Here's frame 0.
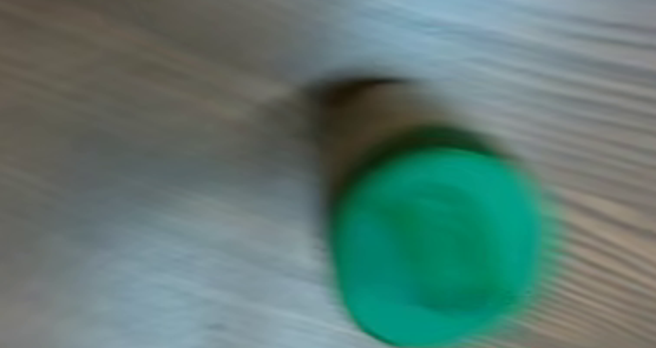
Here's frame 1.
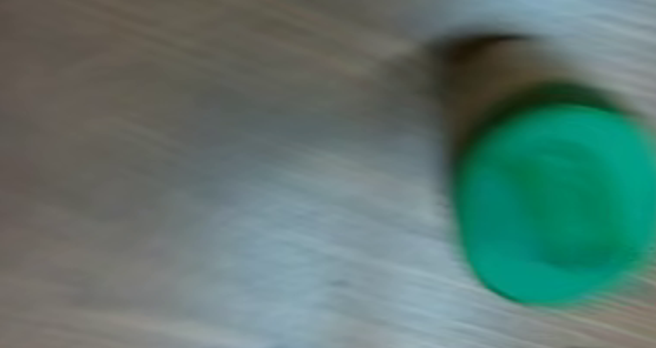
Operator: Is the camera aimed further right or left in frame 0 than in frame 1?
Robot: Right
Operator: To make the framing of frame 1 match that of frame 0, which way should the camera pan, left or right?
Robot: Right
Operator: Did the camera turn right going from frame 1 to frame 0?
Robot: Yes
